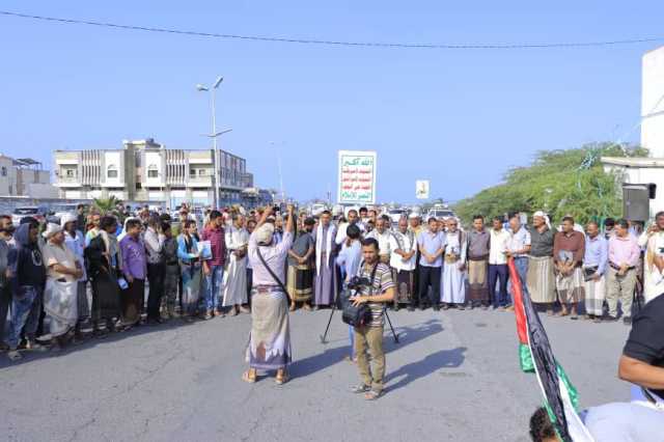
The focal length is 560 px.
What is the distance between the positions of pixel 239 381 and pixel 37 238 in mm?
3568

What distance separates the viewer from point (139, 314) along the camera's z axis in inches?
376

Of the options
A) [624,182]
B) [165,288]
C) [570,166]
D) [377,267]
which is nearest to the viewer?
[377,267]

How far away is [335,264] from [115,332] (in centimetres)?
450

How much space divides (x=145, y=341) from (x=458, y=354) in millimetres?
4592

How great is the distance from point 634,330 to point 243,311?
9120mm

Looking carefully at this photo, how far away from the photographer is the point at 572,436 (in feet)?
8.04

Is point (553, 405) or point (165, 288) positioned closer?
point (553, 405)

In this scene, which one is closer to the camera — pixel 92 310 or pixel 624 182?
pixel 92 310

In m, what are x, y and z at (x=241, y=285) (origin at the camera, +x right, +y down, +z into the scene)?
(-1.76, 1.26, 10.94)

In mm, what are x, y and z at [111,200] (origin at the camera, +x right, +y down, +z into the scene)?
(-12433, -1141, 31859)

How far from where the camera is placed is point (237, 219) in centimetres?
1095

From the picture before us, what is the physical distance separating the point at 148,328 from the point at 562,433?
8147 millimetres

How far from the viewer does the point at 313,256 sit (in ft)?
38.3

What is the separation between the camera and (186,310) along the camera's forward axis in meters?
10.2

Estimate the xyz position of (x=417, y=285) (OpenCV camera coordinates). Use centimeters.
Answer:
(180, 137, 1190)

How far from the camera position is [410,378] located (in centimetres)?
673

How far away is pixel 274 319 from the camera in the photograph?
21.0 ft

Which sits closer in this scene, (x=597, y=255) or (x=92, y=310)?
(x=92, y=310)

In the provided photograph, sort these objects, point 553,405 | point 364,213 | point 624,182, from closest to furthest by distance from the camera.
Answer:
point 553,405, point 364,213, point 624,182

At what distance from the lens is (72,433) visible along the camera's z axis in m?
5.03

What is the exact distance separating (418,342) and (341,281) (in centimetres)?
331

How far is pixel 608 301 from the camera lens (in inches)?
406
